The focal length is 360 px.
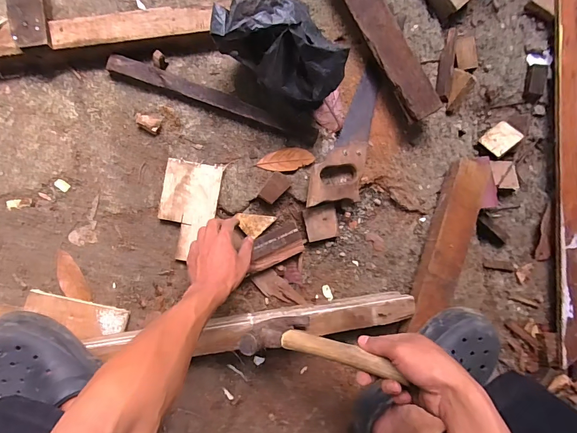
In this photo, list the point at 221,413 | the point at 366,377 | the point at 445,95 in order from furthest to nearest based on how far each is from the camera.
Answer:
1. the point at 445,95
2. the point at 221,413
3. the point at 366,377

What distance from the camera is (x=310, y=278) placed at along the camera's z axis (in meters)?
0.68

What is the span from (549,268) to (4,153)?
101.4cm

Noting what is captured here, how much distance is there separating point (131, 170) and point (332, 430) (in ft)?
1.93

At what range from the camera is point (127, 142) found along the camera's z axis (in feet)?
2.09

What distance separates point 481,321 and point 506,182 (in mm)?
278

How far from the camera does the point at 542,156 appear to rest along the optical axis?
0.73 metres

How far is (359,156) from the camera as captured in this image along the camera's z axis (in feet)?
2.17

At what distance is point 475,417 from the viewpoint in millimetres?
350

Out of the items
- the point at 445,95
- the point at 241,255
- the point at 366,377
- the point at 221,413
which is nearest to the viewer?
the point at 366,377

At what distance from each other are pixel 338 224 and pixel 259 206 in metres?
0.15

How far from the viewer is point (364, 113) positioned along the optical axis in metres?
0.68

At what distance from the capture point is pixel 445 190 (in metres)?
0.65

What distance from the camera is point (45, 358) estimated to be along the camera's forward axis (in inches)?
18.48

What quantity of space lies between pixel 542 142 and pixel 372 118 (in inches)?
13.03

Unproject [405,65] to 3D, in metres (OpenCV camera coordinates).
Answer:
(0.202, -0.265, 0.646)

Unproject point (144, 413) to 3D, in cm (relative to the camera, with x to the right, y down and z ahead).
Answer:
(-11.9, 16.3, 28.6)

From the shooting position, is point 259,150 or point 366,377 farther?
point 259,150

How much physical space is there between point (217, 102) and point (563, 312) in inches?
27.96

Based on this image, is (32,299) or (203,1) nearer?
(32,299)

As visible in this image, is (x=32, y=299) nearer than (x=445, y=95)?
Yes

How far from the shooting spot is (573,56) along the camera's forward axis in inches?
27.64

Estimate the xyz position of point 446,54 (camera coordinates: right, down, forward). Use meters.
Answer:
(0.295, -0.305, 0.701)
